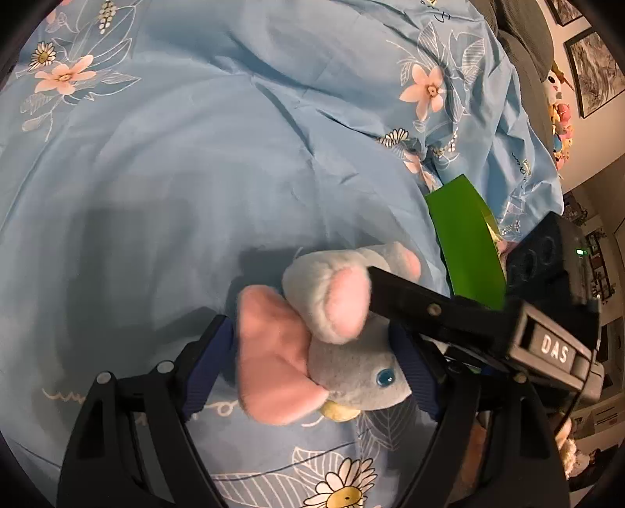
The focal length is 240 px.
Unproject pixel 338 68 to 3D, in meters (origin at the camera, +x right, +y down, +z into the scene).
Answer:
(0.033, -0.239, 0.235)

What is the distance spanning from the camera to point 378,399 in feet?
0.33

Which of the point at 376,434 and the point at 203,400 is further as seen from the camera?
the point at 376,434

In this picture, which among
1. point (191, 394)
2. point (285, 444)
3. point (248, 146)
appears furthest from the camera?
point (248, 146)

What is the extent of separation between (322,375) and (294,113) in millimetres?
262

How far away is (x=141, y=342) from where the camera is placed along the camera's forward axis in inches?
3.64

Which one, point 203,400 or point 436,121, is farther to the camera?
point 436,121

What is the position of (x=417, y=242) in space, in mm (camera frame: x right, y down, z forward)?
(119, -15, 253)

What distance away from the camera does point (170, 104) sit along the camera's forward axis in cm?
15.7

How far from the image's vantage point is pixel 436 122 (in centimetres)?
29.7

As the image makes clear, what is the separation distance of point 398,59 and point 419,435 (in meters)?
0.43

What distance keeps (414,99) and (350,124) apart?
0.11m

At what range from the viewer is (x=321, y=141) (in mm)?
238

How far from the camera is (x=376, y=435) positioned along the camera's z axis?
138 mm

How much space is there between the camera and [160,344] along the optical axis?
9.8cm

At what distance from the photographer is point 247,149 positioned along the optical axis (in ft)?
0.59

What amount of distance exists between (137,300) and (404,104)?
14.83 inches
